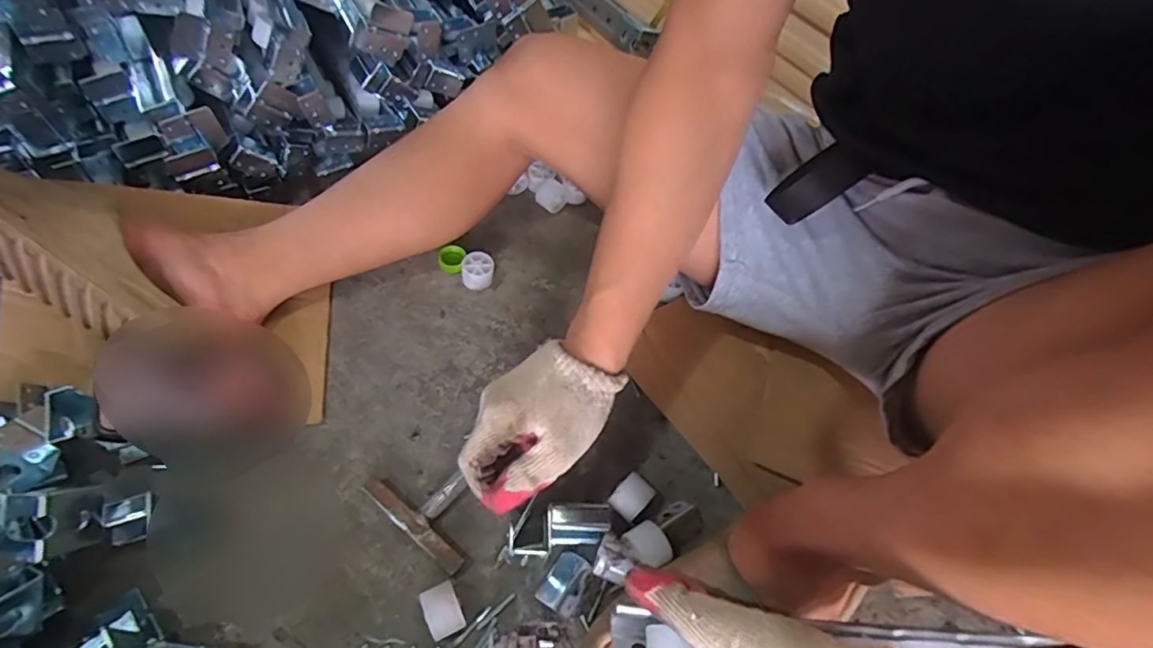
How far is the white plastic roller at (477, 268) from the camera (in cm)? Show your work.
Opposite edges: (477, 251), (477, 291)
Real size ≈ 4.4 cm
Apparent size = 291 − 251 = 40 px
Focal length ≈ 560 px
Distance = focal length × real size ÷ apparent size = 560 × 4.4 ÷ 40 = 61.6 cm
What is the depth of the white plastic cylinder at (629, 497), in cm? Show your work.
Opposite edges: (646, 481), (616, 512)
Real size ≈ 3.7 cm
Apparent size = √((646 − 616)² + (512 − 481)²) = 43 px
Distance = focal length × real size ÷ apparent size = 560 × 3.7 ÷ 43 = 48.2 cm
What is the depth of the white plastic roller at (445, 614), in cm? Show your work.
Opposite edges: (432, 587), (452, 635)
Real size ≈ 4.0 cm
Apparent size = √((452 − 432)² + (635 − 587)²) = 52 px
Distance = focal length × real size ÷ apparent size = 560 × 4.0 ÷ 52 = 43.1 cm
